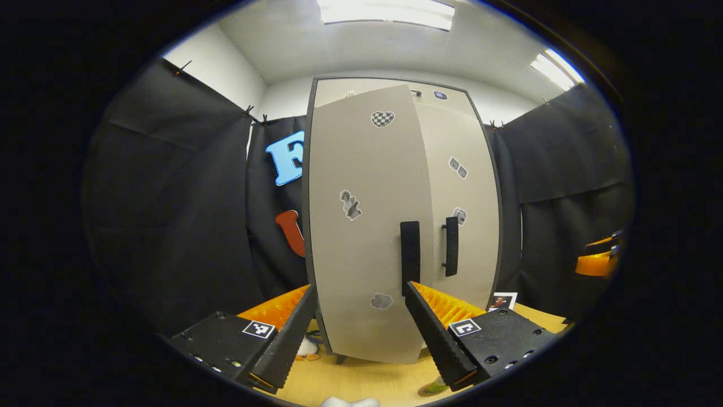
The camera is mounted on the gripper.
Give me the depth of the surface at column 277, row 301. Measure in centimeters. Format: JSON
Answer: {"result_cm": 10.8}
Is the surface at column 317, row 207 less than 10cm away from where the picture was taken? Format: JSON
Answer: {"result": false}
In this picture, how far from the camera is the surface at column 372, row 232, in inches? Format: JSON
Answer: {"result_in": 13.8}
